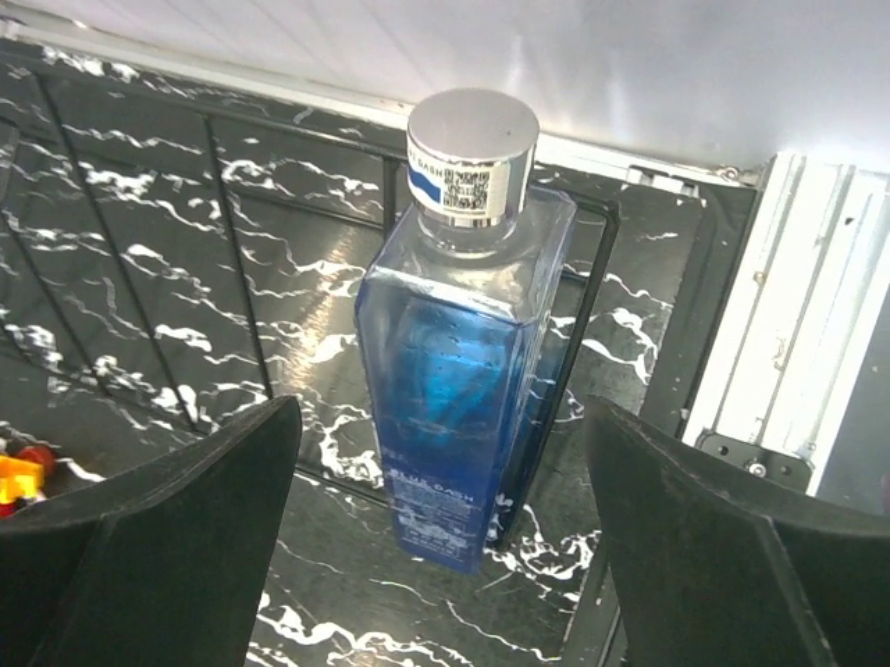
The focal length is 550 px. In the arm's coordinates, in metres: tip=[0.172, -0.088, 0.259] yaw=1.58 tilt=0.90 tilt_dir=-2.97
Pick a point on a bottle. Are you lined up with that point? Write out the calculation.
Bottle: pixel (459, 285)
Spot straight below the gripper: (463, 400)
Error right in the picture ≈ 0.004 m
Error up in the picture ≈ 0.035 m
Picture right, in the arm's axes = (cos(yaw), sin(yaw)) = (cos(1.58), sin(1.58)) = (-0.009, 1.000)
Picture up, in the arm's axes = (-sin(yaw), cos(yaw)) = (-1.000, -0.009)
Move = error right × picture right + error up × picture up = 0.004 × (-0.009, 1.000) + 0.035 × (-1.000, -0.009) = (-0.035, 0.004) m
New position = tip + move = (0.172, -0.088) + (-0.035, 0.004) = (0.137, -0.084) m
Distance to move = √((-0.035)² + 0.004²) = 0.035 m
Lined up (within 0.02 m)? 0.035 ≥ 0.02, so no
